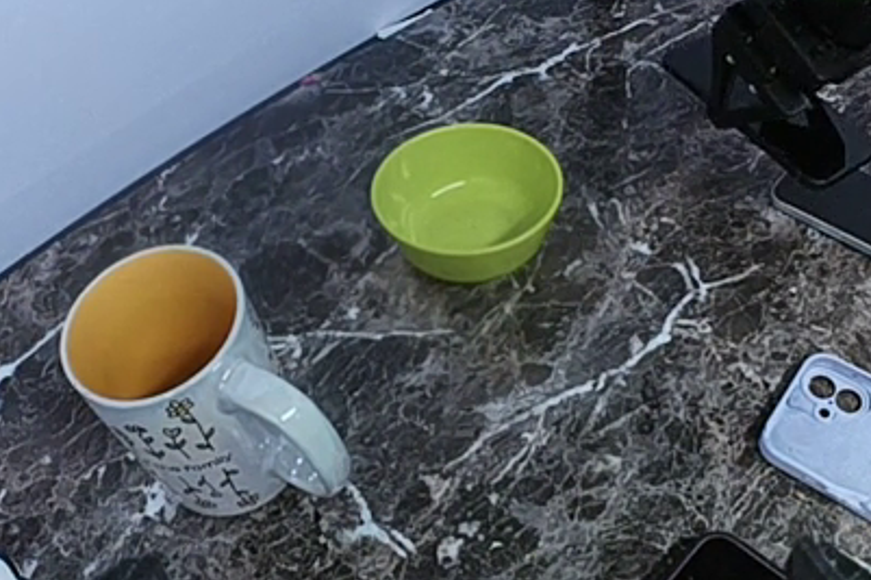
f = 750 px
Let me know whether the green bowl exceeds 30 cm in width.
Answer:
no
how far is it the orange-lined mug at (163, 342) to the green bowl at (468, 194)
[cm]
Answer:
~22.0 cm
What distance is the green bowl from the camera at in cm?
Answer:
~48.8 cm
